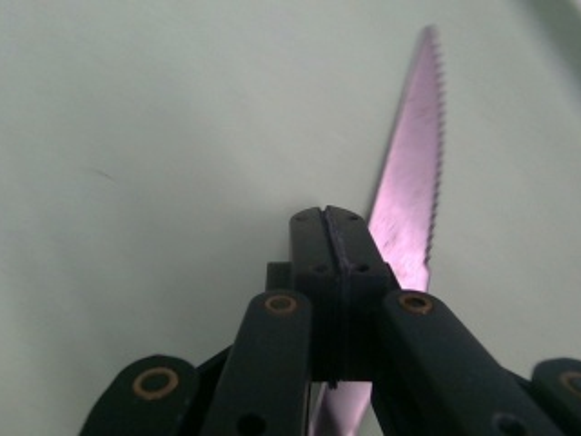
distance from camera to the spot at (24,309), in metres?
0.11

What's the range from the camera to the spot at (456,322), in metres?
0.07

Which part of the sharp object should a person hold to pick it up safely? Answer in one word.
Handle

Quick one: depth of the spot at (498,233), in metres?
0.11

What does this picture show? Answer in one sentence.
A black gripper is over a serrated knife with a pinkish, shiny blade on a pale, plain surface.

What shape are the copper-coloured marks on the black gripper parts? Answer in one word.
Circular

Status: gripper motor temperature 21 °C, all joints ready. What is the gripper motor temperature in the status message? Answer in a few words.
21 °C

